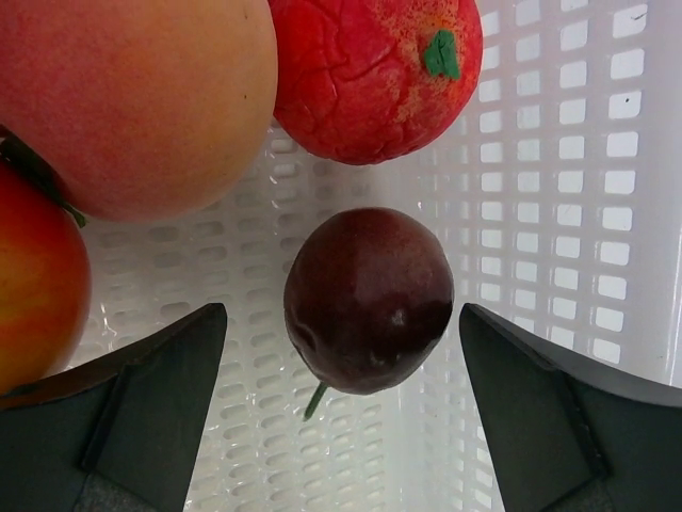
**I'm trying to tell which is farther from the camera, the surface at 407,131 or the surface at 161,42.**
the surface at 407,131

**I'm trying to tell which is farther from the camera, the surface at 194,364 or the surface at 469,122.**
the surface at 469,122

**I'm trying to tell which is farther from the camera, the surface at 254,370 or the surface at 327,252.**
the surface at 254,370

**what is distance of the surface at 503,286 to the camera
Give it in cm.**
15.5 centimeters

